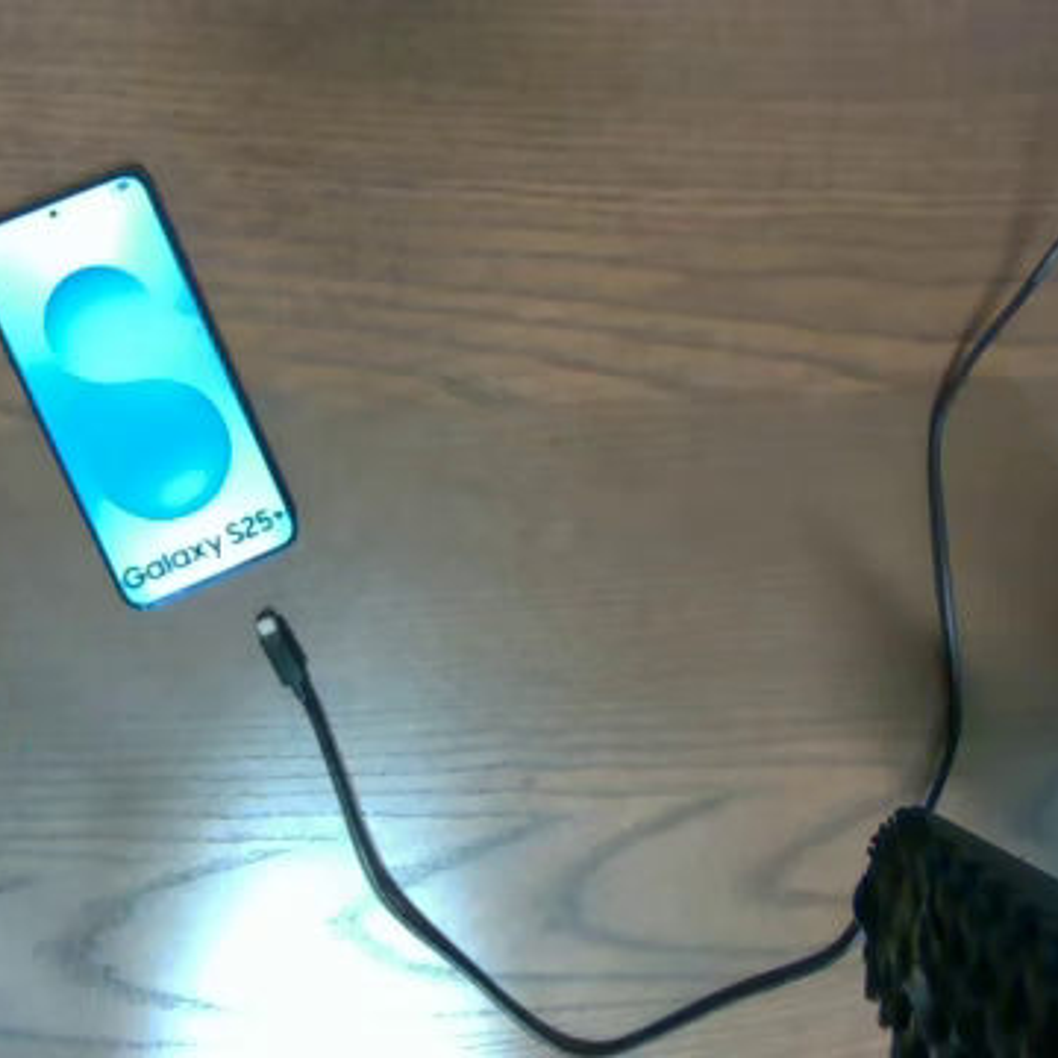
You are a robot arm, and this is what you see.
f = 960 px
What's the camera depth reading for the phone (millimeters)? Answer: 360 mm
In the real world, how long is the phone (millimeters)? Answer: 154 mm
Determine whether the phone is narrower than 100 mm. Answer: yep
